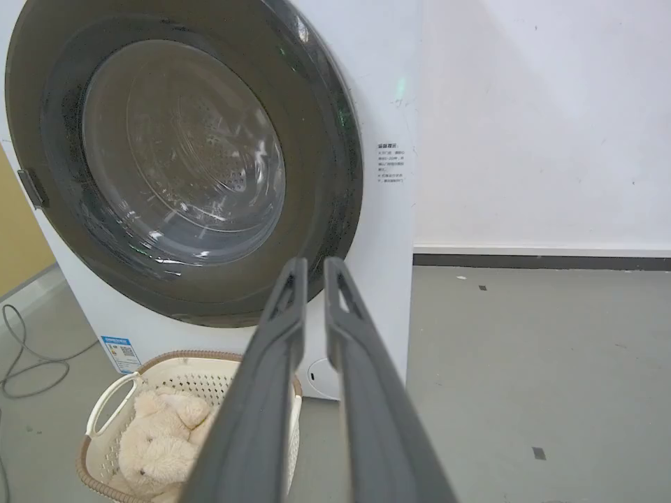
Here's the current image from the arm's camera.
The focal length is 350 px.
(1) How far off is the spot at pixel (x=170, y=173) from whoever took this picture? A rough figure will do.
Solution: 497 mm
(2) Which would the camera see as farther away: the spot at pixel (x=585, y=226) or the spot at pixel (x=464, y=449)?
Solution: the spot at pixel (x=585, y=226)
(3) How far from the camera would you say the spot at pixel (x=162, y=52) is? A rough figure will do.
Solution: 370 mm
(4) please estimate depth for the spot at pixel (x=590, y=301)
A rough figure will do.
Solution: 874 mm
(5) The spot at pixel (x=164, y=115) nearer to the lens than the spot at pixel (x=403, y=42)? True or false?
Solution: false
